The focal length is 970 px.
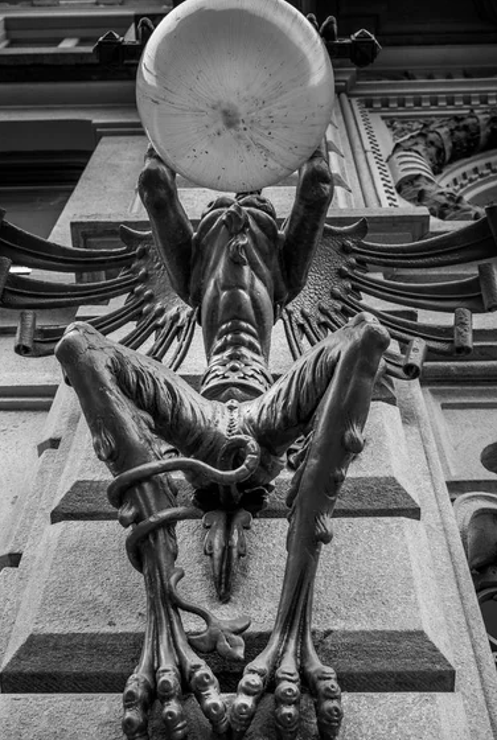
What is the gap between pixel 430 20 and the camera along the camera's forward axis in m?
10.0

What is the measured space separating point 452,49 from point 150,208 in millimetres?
7214

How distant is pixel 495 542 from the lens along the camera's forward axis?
3750 millimetres

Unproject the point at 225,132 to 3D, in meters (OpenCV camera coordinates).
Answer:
(-0.07, -0.68, 2.80)

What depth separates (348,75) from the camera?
8.77 meters

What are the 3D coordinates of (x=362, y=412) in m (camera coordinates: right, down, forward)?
(0.28, 0.10, 2.37)

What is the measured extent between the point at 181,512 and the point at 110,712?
1.80ft

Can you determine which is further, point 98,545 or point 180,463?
point 98,545

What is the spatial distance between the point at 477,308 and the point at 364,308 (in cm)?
57

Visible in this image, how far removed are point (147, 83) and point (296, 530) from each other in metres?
1.36

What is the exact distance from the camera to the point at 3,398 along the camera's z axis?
15.3ft

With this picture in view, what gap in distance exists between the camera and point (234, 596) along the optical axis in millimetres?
2772

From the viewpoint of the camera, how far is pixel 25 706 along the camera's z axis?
248 centimetres

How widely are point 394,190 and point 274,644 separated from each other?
196 inches

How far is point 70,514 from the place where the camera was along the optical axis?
128 inches

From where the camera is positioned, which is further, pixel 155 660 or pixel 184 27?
pixel 184 27

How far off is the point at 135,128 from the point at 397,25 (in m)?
3.29

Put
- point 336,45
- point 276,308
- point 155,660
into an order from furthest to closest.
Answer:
point 336,45 → point 276,308 → point 155,660

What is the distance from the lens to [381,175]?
708 cm

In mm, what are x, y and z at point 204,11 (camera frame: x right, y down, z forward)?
(-127, -1030, 2788)

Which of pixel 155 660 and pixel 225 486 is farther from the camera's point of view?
pixel 225 486

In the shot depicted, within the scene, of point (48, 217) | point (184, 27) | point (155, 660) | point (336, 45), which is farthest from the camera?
point (48, 217)

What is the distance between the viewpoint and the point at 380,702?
2433 millimetres
